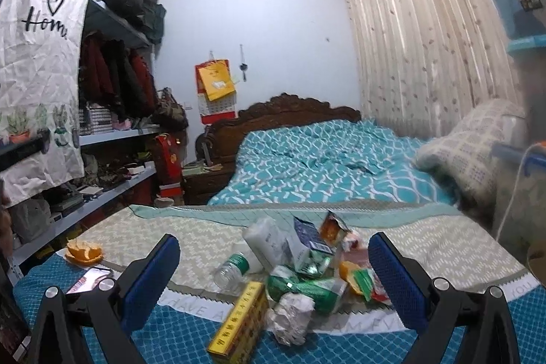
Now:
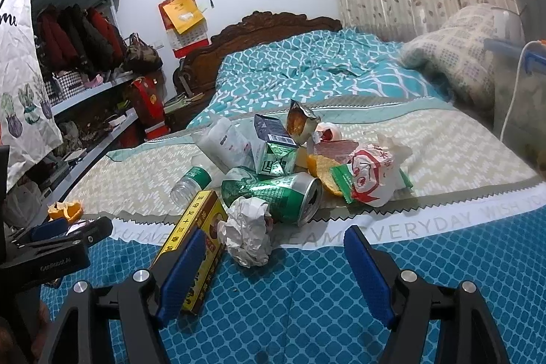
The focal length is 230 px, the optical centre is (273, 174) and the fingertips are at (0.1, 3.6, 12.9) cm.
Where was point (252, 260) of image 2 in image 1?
[293, 341]
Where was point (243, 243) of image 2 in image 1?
[289, 327]
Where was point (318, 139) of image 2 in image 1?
[348, 248]
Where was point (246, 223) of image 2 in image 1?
[296, 314]
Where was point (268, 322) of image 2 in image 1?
out of view
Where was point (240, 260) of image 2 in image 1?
[283, 340]
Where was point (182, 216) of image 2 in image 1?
[238, 300]
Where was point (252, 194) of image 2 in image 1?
[299, 291]
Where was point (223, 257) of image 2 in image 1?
[262, 336]
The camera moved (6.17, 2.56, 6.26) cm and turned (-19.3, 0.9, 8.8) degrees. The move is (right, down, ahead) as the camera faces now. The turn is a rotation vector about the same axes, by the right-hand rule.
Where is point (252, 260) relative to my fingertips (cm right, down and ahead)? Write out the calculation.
Match in image 1: (293, 341)
Lens distortion: too large to triangulate
Depth by eye ≈ 19.8 cm
Right of the camera ≈ -1.9 cm
Down from the camera ≈ 7.9 cm
From the fingertips = (right, down, depth) - fingertips = (-1.9, 7.9, 19.8) - (0.1, 3.6, 12.9) = (-2.0, 4.3, 6.9) cm
Between the fingers? no
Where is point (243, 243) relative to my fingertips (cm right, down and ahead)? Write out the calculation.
Match in image 1: (289, 327)
Lens distortion: too large to triangulate
Depth by eye ≈ 19.6 cm
Right of the camera ≈ -2.7 cm
Down from the camera ≈ 6.1 cm
From the fingertips = (right, down, depth) - fingertips = (-2.7, 6.1, 19.6) - (0.1, 3.6, 12.9) = (-2.8, 2.5, 6.7) cm
Between the fingers? no
